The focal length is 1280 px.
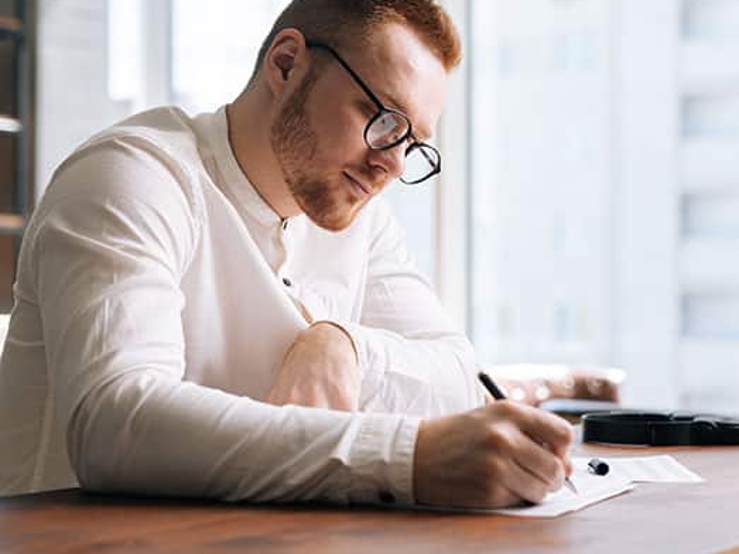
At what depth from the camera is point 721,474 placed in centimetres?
144

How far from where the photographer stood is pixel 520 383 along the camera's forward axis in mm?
3209

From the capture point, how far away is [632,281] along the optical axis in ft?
16.6

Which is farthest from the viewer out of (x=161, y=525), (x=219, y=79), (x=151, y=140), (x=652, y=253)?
(x=219, y=79)

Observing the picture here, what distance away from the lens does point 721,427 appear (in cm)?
177

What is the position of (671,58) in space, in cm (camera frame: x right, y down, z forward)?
(118, -85, 495)

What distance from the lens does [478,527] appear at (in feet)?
3.46

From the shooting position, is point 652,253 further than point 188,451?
Yes

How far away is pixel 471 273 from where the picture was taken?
5.65 m

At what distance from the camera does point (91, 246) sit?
4.33 feet

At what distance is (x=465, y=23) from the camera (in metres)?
5.62

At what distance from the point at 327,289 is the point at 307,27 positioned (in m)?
0.39

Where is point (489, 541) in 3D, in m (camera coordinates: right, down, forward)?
(0.09, 0.21, 0.99)

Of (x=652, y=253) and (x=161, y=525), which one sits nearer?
(x=161, y=525)

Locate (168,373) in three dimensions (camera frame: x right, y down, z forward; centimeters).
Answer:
(-20, 10, 127)

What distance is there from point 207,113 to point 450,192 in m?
3.93

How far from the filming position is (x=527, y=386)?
3.19 metres

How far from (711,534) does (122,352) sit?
579 millimetres

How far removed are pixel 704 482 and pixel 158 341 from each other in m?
0.60

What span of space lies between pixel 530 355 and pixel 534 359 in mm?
27

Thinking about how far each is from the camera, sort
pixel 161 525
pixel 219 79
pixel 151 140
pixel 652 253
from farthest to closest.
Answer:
pixel 219 79 → pixel 652 253 → pixel 151 140 → pixel 161 525

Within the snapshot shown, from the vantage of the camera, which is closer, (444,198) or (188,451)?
(188,451)

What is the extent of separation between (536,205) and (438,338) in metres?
3.55
